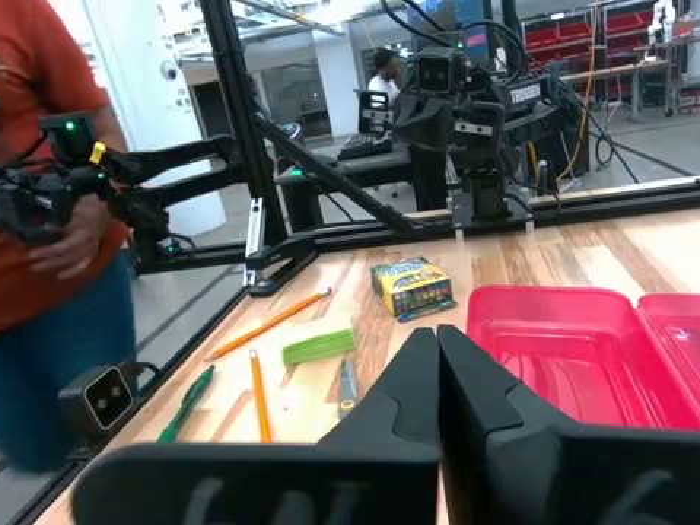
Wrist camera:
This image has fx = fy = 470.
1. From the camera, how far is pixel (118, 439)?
0.398 metres
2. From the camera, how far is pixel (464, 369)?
0.080 metres
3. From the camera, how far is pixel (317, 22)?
4.034 metres
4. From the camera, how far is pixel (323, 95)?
4.232 metres
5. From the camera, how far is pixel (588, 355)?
0.371 metres
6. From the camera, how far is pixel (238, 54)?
0.686 metres
